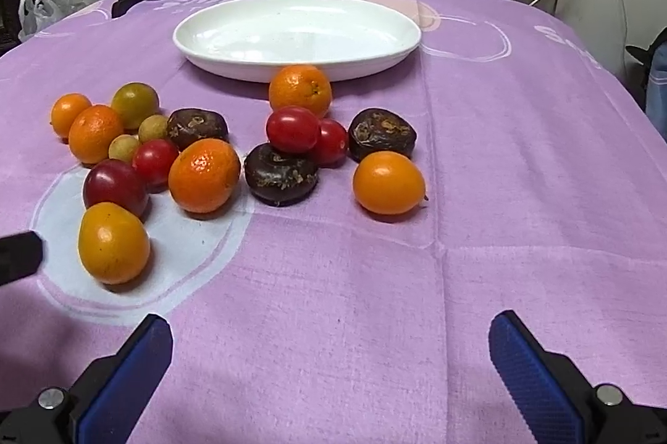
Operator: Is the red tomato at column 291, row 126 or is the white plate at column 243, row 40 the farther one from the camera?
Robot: the white plate
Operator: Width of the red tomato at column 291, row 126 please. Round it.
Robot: About 3 cm across.
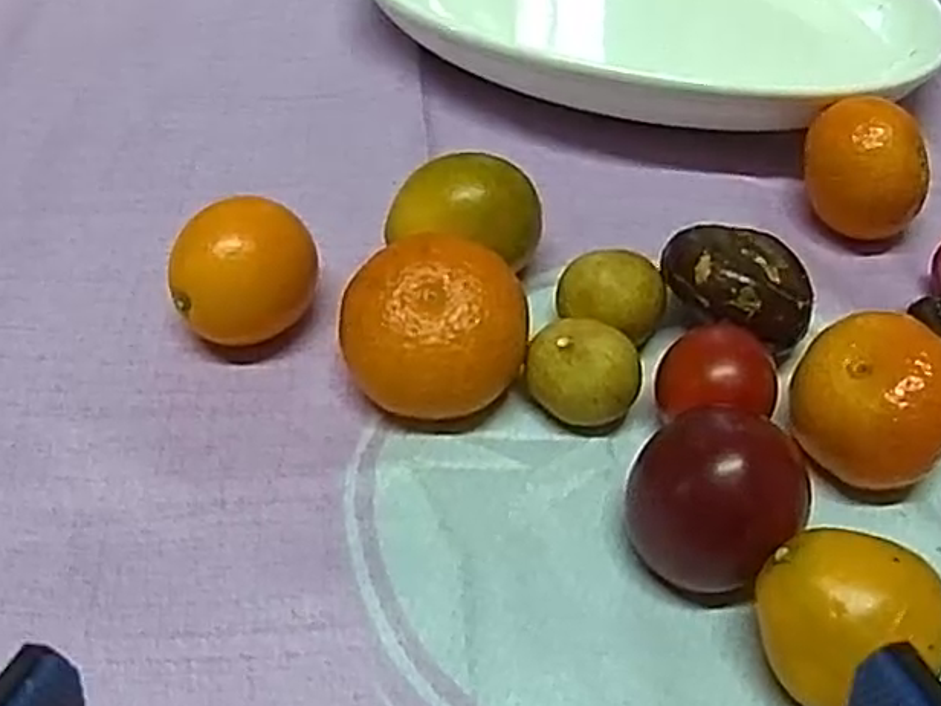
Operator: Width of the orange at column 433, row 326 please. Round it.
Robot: About 4 cm across.
